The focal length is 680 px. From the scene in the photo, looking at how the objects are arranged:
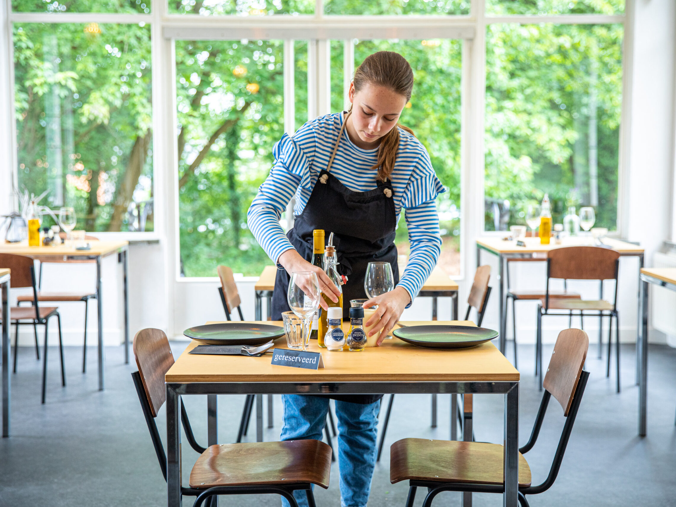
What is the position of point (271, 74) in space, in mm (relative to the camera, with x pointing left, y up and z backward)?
(489, 1317, -4993)

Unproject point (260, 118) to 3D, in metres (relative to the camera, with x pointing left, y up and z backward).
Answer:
(0.58, 1.00, -5.03)

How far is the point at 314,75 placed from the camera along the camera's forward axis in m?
4.99

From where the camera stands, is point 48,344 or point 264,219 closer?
point 264,219

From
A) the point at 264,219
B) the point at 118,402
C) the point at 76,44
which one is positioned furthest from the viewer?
the point at 76,44

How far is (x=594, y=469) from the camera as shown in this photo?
2.74 metres

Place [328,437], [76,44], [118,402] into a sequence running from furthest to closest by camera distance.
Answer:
[76,44] → [118,402] → [328,437]

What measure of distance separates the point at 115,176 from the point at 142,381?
374 cm

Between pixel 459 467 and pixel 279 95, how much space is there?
150 inches

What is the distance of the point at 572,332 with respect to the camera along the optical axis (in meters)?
1.74

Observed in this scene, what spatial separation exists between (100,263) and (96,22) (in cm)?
203

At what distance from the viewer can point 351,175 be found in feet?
6.16

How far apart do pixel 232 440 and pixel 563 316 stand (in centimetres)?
269

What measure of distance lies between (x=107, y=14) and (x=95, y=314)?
2.14m

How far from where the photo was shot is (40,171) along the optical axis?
16.3 feet

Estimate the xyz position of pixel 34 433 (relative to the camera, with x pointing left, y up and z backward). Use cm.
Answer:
(141, -84, -317)

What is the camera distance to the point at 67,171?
4.96m

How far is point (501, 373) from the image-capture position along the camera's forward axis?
141cm

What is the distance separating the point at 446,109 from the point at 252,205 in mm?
3446

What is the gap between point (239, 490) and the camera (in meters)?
1.56

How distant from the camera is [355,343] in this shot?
5.38 feet

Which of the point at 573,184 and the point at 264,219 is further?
the point at 573,184

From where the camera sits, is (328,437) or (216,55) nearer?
(328,437)
